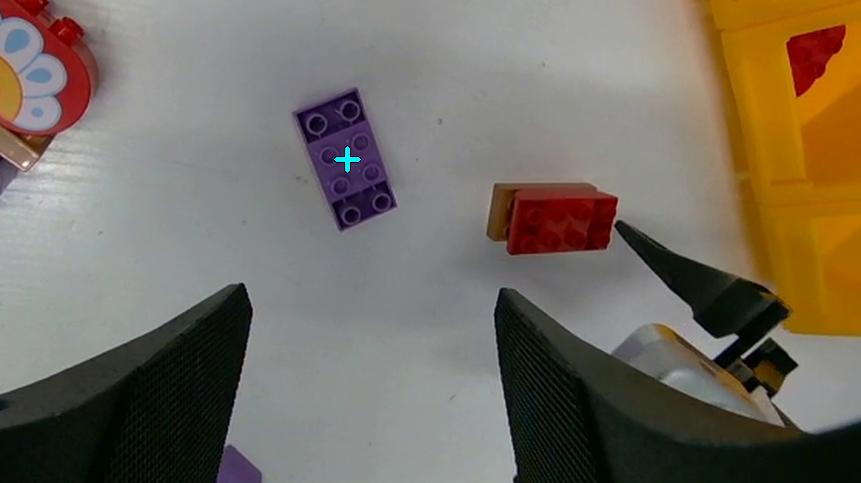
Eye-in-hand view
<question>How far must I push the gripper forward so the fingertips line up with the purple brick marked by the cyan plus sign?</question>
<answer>12.1 centimeters</answer>
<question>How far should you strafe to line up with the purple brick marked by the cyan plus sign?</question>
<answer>left: 1.7 centimeters</answer>
